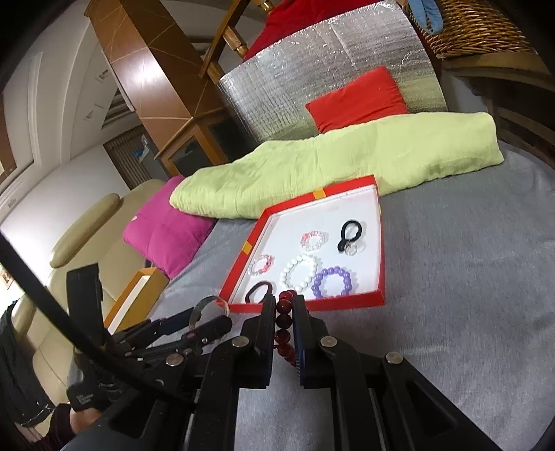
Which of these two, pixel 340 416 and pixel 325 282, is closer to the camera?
pixel 340 416

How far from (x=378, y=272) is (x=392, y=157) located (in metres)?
0.254

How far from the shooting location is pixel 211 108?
929 mm

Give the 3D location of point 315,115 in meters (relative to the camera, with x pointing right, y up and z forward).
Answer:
(0.151, 0.573, 0.816)

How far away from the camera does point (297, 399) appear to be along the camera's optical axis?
176 mm

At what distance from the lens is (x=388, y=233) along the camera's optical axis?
0.954 ft

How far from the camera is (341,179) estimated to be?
1.360 feet

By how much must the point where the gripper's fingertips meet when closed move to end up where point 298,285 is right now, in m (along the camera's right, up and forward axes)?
(0.024, -0.021, 0.168)

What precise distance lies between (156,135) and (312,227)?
1147mm

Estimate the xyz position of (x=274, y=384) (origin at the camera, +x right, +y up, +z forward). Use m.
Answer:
(-0.007, -0.156, 0.201)

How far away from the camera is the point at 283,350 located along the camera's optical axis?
0.383 ft

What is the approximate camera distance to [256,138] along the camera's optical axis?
3.406ft

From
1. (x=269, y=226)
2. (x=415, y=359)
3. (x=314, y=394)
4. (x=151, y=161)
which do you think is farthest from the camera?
(x=151, y=161)

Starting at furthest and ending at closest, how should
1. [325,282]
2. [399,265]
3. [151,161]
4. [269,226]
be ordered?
[151,161], [269,226], [325,282], [399,265]

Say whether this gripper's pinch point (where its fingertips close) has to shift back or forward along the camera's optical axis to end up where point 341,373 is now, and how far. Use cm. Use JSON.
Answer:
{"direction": "back", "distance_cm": 6.9}

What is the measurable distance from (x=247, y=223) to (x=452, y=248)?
1.627ft

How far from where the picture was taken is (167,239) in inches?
24.08

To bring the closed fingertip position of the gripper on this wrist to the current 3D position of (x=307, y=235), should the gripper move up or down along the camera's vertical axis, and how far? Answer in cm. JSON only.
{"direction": "up", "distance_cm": 5.3}

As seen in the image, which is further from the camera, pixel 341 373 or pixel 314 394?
pixel 314 394

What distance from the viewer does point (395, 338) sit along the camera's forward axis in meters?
0.175

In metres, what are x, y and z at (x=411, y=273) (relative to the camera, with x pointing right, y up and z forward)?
(0.156, -0.035, 0.220)

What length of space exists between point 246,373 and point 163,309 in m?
0.516

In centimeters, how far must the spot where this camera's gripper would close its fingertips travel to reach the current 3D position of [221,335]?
10.0

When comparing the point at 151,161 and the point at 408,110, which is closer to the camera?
the point at 408,110

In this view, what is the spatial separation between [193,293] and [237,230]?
222mm

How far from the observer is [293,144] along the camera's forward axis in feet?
2.240

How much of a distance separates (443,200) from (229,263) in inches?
17.60
